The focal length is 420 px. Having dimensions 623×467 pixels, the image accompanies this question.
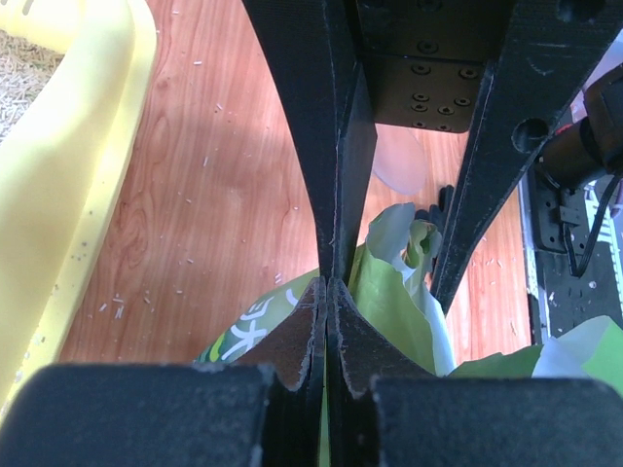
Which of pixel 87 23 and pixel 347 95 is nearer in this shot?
pixel 347 95

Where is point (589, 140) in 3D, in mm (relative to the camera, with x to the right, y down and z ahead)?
(273, -91, 399)

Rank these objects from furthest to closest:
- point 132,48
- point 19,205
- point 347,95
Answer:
point 132,48 → point 19,205 → point 347,95

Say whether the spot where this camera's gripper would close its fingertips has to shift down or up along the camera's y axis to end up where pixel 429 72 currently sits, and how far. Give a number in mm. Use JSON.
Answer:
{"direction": "up", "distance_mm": 67}

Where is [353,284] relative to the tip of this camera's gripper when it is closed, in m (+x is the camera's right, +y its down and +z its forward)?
(0.010, -0.001, 0.000)

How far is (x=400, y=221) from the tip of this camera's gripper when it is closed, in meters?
0.036

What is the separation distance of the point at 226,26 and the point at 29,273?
0.303m

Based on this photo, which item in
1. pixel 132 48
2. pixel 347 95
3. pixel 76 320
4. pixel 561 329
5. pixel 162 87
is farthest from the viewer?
pixel 561 329

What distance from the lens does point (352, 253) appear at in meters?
0.150

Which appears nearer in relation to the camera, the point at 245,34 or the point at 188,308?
the point at 188,308

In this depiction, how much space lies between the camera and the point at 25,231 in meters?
0.184

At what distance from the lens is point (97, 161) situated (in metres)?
0.239

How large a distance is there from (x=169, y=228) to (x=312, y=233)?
0.115 metres

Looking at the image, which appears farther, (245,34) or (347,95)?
(245,34)

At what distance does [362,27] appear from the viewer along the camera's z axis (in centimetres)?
11.3

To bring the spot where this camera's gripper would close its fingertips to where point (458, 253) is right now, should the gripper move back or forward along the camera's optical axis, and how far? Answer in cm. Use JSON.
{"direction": "back", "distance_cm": 2.0}

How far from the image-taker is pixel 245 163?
36.3 centimetres

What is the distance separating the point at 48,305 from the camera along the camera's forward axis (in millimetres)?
214

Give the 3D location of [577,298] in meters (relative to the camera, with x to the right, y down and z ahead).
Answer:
(0.274, 0.067, 0.418)

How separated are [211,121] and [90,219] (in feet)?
0.539

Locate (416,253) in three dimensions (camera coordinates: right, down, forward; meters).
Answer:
(0.038, 0.007, 0.151)

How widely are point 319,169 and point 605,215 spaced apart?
1.588 ft

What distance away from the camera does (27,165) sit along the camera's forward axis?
0.179m

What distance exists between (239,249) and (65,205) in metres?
0.143

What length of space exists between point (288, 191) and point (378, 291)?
23.2 cm

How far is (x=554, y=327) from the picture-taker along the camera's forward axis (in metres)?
0.400

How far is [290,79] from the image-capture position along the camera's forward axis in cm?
11.0
